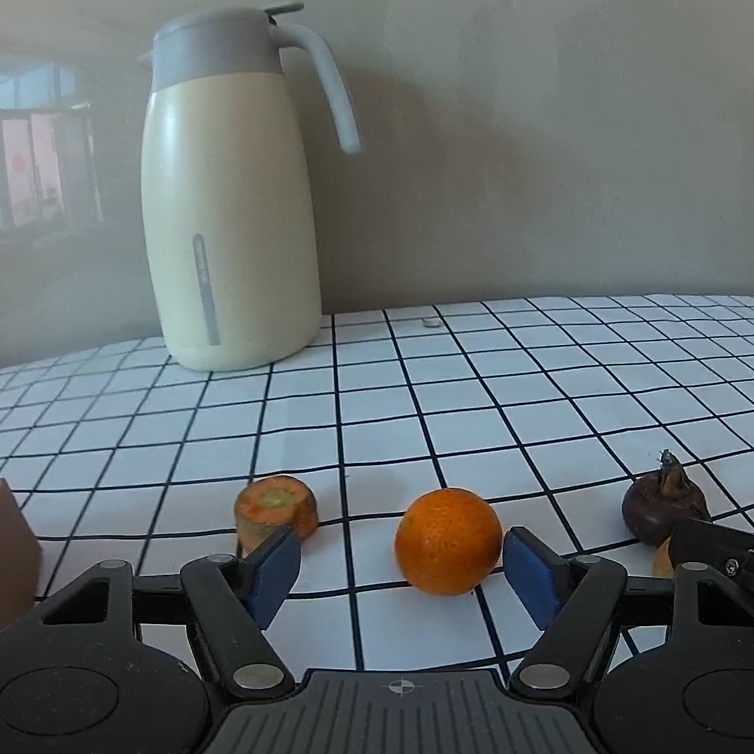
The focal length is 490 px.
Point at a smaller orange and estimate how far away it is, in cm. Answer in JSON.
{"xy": [447, 537], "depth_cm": 15.1}
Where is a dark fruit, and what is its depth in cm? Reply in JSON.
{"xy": [664, 496], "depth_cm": 17.3}
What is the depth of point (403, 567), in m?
0.162
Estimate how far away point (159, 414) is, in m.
0.288
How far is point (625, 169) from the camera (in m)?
0.410
